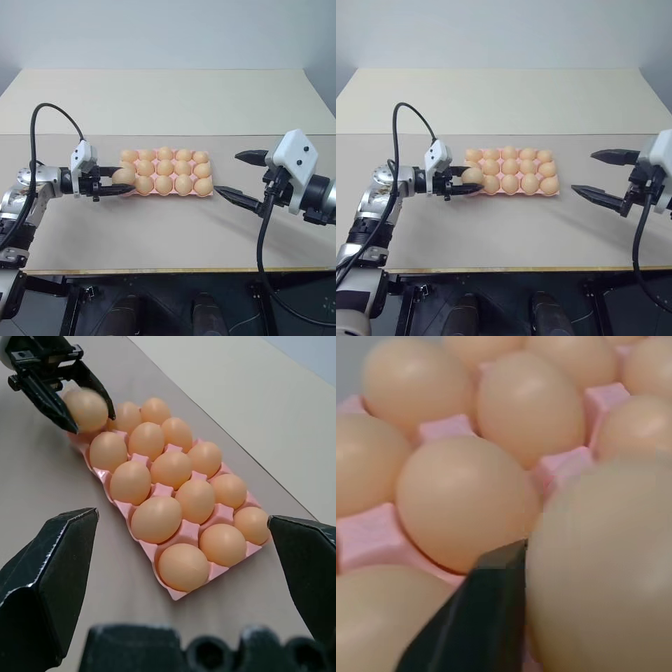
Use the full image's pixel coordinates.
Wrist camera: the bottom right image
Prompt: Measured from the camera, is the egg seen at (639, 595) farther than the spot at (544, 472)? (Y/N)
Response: N

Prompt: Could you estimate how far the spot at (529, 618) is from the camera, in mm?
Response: Somewhere near 85 mm.

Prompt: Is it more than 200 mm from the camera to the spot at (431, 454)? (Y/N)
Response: N

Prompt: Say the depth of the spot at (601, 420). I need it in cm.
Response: 16.2 cm from the camera.

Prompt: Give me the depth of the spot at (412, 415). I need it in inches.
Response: I'd estimate 6.5 in.

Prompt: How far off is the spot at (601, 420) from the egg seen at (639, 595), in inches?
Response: Roughly 4.1 in.

